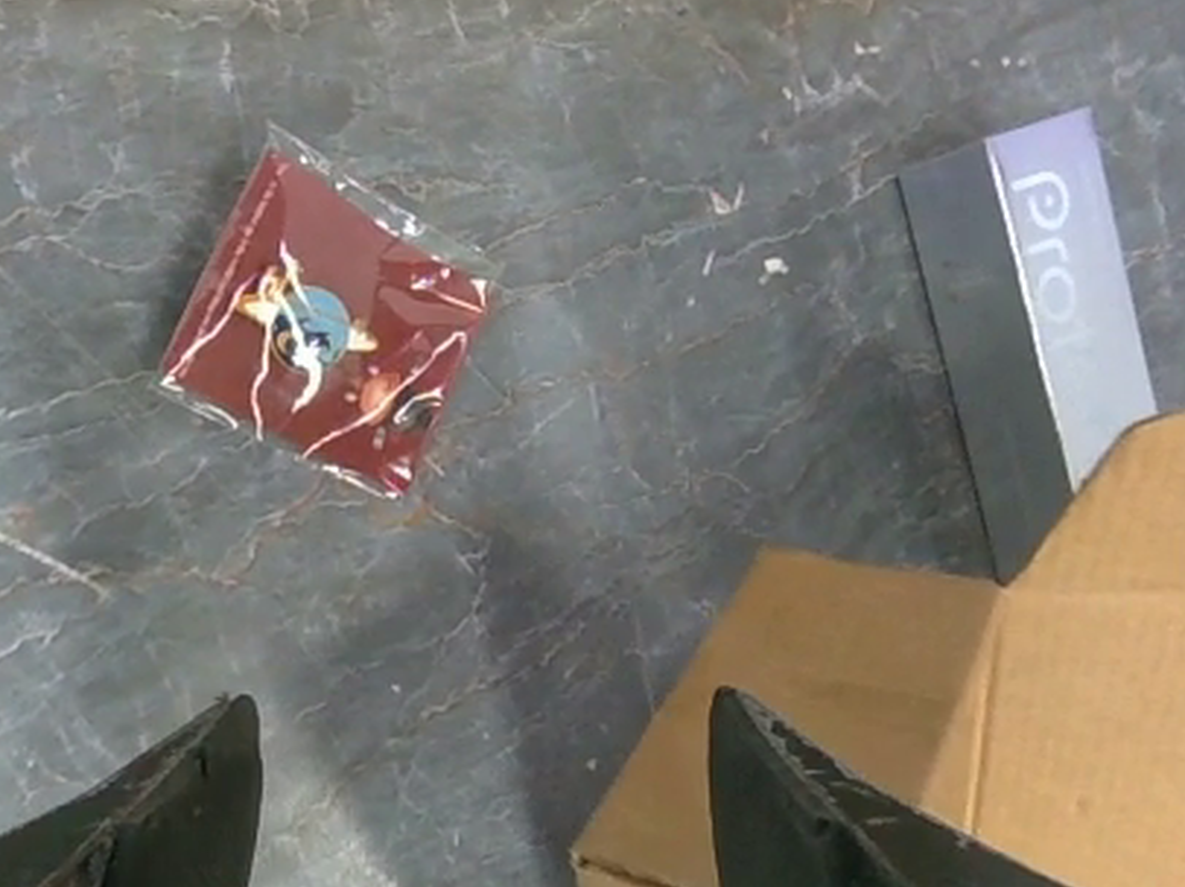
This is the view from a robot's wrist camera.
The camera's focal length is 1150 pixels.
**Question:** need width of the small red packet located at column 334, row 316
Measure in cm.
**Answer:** Looks like 6.8 centimeters.

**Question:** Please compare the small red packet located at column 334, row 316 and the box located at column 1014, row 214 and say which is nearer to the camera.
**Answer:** The small red packet, it seems.

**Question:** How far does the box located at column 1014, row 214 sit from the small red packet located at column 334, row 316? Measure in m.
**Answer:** Around 0.198 meters.

